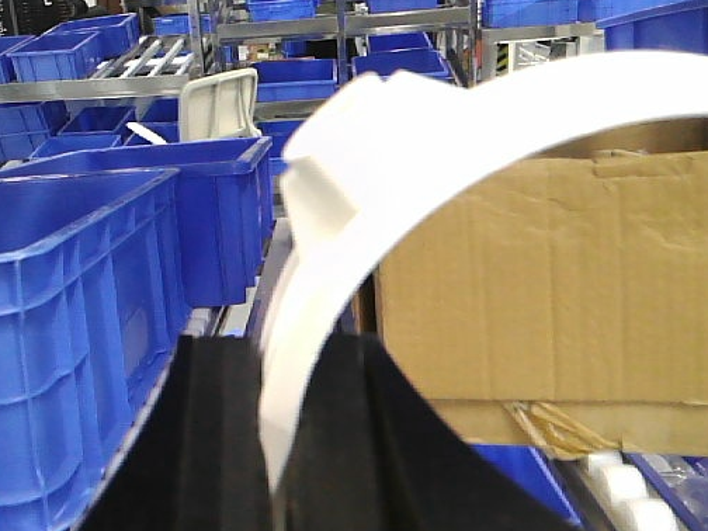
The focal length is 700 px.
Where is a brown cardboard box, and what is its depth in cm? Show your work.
Pixel: (565, 285)
Opposite edges: (550, 159), (553, 450)
Span in pixels = sqrt((553 - 550)^2 + (450 - 159)^2) = 291 px
Physical span ≈ 19.0 cm
Distance = focal length * physical span / span in pixels = 700 * 19.0 / 291 = 45.7 cm
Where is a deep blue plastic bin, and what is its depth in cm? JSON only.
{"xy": [690, 25], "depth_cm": 89.5}
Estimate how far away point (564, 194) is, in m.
0.423
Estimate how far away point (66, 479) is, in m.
0.418
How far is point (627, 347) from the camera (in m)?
0.437
